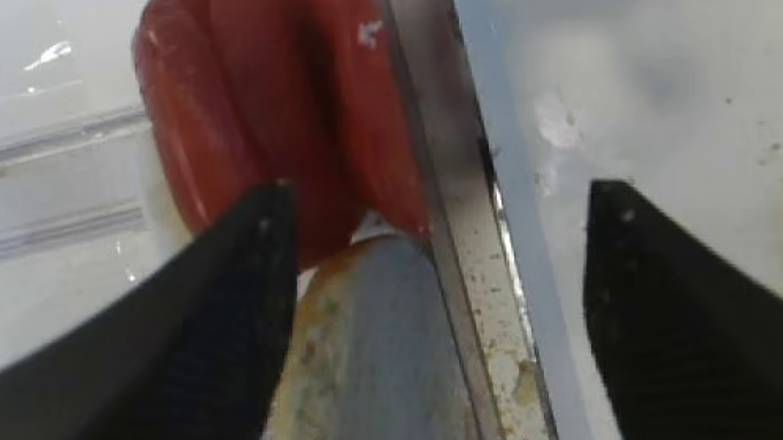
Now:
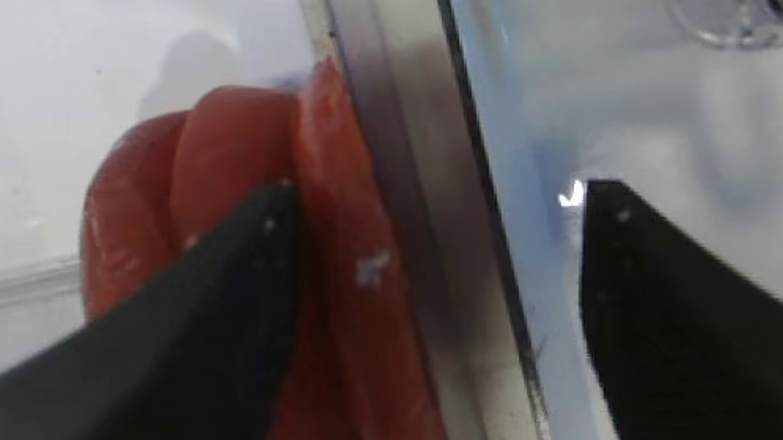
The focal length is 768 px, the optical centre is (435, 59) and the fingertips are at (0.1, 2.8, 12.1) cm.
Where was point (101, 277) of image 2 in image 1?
[160, 66]
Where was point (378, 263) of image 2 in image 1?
[374, 27]
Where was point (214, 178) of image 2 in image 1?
[243, 2]
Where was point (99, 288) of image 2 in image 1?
[158, 75]
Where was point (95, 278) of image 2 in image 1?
[154, 69]
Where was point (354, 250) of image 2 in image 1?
[356, 18]
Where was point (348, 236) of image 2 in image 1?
[354, 12]
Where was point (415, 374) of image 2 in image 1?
[405, 142]
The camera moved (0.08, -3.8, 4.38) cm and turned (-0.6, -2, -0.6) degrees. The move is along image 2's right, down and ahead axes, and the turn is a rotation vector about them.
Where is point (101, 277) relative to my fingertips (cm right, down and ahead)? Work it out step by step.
Same point in image 1: (160, 66)
Lens distortion: small
Without the rotation = (160, 66) rotated by (0.6, 2, 0.6) degrees = (190, 55)
Shift in y = 55 − 277 = -222 px
Pixels from centre = 55 − 59 = -4 px
Depth = (focal length × move down − pixels from centre × move ahead) ÷ shift = (768 × (-3.8) − (-4) × 4.38) ÷ (-222) = (-2918.4 − (-17.52)) ÷ (-222) = -2900.88 ÷ (-222) = 13.1 cm
Right of the camera = (x − centre x) × depth ÷ focal length = (101 − 435) × 13.1 ÷ 768 = -5.7 cm
Down from the camera = (y − centre y) × depth ÷ focal length = (277 − 59) × 13.1 ÷ 768 = 3.7 cm
Offset = (right, down, depth) − fingertips = (-5.7, 3.7, 13.1) − (0.1, 2.8, 12.1) = (-5.8, 0.9, 1.0) cm
If I closed now, would that point be between the fingertips? no
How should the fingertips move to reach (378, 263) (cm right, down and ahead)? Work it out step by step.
Same point in image 1: (374, 27)
Lens distortion: small
Without the rotation = (374, 27) rotated by (0.6, 2, 0.6) degrees = (401, 19)
Shift in y = 19 − 263 = -244 px
Pixels from centre = 19 − 59 = -40 px
Depth = (focal length × move down − pixels from centre × move ahead) ÷ shift = (768 × (-3.8) − (-40) × 4.38) ÷ (-244) = (-2918.4 − (-175.2)) ÷ (-244) = -2743.2 ÷ (-244) = 11.2 cm
Right of the camera = (x − centre x) × depth ÷ focal length = (378 − 435) × 11.2 ÷ 768 = -0.8 cm
Down from the camera = (y − centre y) × depth ÷ focal length = (263 − 59) × 11.2 ÷ 768 = 3.0 cm
Offset = (right, down, depth) − fingertips = (-0.8, 3.0, 11.2) − (0.1, 2.8, 12.1) = (-0.9, 0.2, -0.9) cm
If I closed now, would that point be between the fingertips? yes
